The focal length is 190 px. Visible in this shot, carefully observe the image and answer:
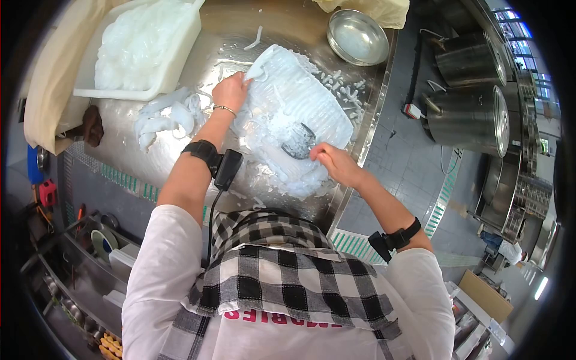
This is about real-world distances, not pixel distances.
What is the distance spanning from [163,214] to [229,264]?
0.107m

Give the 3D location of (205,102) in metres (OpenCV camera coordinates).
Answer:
(-0.197, -0.189, 0.384)

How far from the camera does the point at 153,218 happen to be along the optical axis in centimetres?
18.9

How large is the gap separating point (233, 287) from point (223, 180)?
0.594 ft

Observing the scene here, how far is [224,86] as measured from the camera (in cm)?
33.2

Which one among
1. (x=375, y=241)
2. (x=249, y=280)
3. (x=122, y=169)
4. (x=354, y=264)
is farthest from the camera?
(x=122, y=169)

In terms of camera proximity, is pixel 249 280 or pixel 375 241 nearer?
pixel 249 280

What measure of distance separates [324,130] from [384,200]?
220 millimetres

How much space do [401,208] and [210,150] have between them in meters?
0.366

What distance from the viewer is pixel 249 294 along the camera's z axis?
148 millimetres

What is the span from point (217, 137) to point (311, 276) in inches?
10.42

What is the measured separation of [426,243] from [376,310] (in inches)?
7.70

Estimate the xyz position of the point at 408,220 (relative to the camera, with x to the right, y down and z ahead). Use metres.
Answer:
(0.235, 0.077, 0.299)

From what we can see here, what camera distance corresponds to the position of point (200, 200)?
26.3cm

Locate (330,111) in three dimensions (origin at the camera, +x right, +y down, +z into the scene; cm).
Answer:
(10.5, -17.2, 42.6)

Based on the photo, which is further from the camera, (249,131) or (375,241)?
(249,131)

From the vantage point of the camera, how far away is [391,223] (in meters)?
0.308

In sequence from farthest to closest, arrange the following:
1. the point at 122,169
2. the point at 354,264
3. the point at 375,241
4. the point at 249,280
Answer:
the point at 122,169, the point at 375,241, the point at 354,264, the point at 249,280

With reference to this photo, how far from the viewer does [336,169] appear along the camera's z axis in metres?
0.351

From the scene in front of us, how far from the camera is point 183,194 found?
0.233 metres

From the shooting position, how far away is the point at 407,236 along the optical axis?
288 millimetres

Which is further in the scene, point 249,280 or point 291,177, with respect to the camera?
point 291,177

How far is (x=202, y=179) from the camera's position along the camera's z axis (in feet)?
0.893
